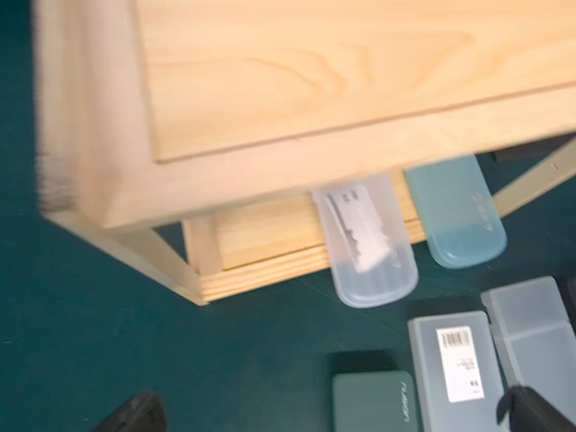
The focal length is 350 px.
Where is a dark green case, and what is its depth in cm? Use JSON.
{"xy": [375, 403], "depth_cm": 28.7}
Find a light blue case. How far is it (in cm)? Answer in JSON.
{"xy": [455, 205], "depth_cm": 33.3}
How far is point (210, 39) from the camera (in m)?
0.143
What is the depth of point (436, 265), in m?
0.354
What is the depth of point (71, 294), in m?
0.294
